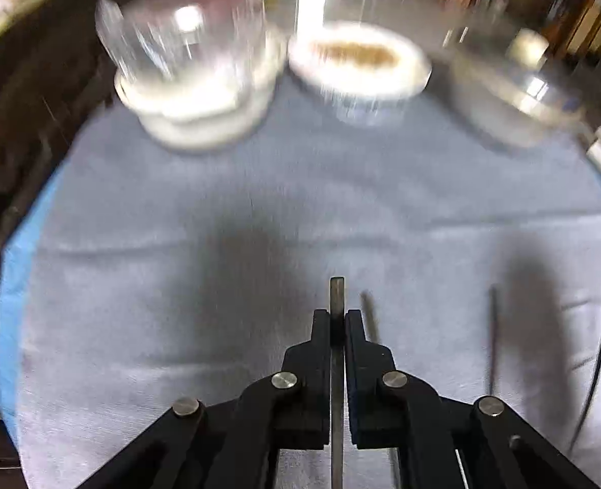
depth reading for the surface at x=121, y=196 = 28 cm.
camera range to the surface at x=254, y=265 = 25 cm.
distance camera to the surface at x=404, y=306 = 24 cm.
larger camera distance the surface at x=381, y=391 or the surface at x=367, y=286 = The surface at x=367, y=286.
